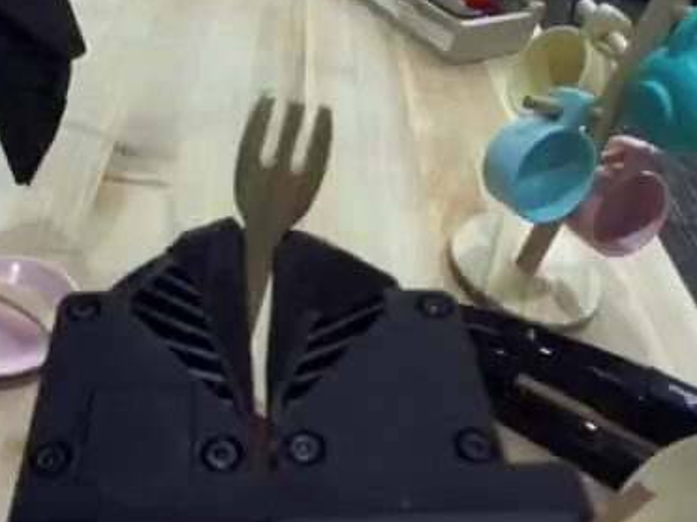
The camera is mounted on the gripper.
Of the fork near <271, 209> and the point at <579, 265>, the camera is closer to the fork near <271, 209>.
Measured from the camera, the point at <489, 40> is 682 mm away.
The actual distance between the fork near <271, 209> and the point at <540, 14> is close to 609 mm.
Weighing the point at <108, 374> against the point at <579, 231> for camera distance, the nearer is the point at <108, 374>.
